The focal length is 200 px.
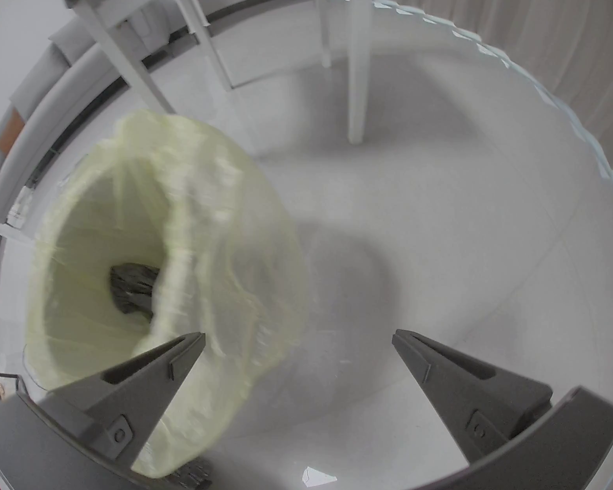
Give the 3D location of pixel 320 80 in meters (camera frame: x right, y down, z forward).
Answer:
(0.046, -0.478, 0.485)

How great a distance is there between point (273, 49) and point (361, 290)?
3.081ft

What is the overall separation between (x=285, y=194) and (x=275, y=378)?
0.315 metres

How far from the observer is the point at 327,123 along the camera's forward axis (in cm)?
42.0

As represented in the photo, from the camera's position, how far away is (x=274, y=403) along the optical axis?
26.6 cm

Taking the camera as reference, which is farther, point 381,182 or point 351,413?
point 381,182

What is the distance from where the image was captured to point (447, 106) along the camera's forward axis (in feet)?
1.310

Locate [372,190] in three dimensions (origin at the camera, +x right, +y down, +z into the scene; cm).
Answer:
(12.1, -9.9, 35.3)

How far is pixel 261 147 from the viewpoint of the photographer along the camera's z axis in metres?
0.424

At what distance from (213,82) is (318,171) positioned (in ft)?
2.090

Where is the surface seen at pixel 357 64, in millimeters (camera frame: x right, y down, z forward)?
(79, -265, 231)

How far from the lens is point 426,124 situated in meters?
0.387

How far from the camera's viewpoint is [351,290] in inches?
12.09

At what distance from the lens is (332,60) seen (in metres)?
0.517

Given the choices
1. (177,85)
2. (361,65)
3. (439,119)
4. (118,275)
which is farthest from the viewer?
(177,85)

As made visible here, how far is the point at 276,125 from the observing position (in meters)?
0.442

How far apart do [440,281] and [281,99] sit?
1.862ft

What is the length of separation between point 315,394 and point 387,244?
0.846ft

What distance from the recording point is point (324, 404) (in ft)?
0.849

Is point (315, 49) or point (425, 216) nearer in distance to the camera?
point (425, 216)

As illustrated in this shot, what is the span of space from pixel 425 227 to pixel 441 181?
11.0 centimetres

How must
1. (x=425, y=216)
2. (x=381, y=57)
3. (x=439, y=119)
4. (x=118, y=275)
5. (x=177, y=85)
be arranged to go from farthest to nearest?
(x=177, y=85) > (x=381, y=57) > (x=439, y=119) > (x=425, y=216) > (x=118, y=275)

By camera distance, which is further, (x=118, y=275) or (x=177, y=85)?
(x=177, y=85)
